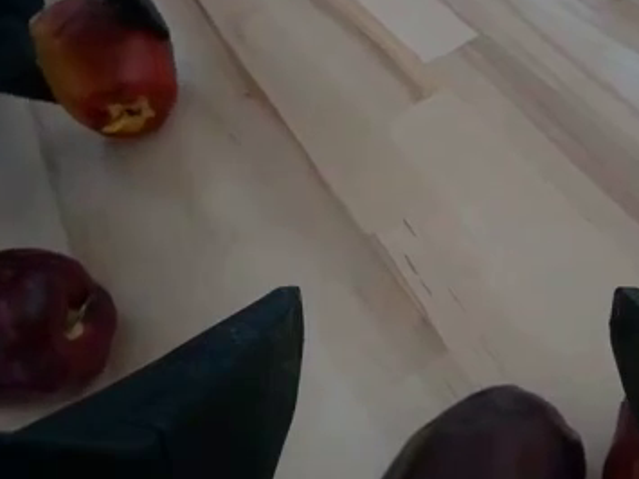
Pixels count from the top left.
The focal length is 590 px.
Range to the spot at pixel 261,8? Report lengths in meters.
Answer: 0.426 meters
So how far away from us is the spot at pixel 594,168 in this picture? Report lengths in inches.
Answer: 11.2 inches
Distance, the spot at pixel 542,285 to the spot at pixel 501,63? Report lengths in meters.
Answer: 0.152 meters
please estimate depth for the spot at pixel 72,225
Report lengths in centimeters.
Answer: 35.3 centimeters
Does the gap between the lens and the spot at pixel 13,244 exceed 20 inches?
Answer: No
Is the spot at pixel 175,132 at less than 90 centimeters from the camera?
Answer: Yes
